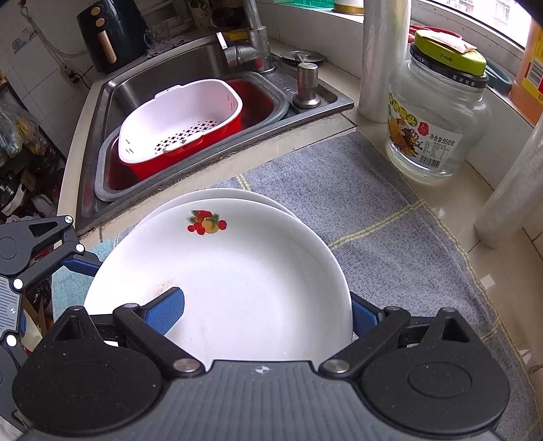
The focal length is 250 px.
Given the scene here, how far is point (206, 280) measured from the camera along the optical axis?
0.165 m

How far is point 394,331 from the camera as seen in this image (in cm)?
7.1

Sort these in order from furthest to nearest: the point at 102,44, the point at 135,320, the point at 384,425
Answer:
the point at 102,44 → the point at 135,320 → the point at 384,425

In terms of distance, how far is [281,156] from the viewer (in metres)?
0.280

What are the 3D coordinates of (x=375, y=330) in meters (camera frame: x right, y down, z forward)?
(0.034, 0.035, 0.072)

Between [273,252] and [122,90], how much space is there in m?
0.755

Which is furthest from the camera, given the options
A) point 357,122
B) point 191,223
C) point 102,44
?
point 102,44

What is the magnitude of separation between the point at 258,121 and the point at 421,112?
0.723 ft

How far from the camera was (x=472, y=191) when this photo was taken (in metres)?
0.228

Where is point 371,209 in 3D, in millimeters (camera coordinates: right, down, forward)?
(95, -11, 229)

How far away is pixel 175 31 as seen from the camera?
0.718 metres

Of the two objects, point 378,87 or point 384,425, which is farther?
point 378,87

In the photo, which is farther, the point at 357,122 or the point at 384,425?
the point at 357,122

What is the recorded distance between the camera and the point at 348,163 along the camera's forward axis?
25.9 cm

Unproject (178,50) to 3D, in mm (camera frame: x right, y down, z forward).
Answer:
(-283, -536, 626)

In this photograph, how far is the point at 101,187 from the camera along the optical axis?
32.2 centimetres

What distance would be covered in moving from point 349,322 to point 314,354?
0.027m

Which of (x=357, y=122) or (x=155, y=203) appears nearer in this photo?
(x=155, y=203)

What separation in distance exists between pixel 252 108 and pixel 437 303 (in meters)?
0.351

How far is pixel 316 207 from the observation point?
0.237m

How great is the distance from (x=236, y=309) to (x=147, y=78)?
77.3 centimetres

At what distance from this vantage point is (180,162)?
11.82 inches

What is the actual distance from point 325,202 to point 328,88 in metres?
0.219
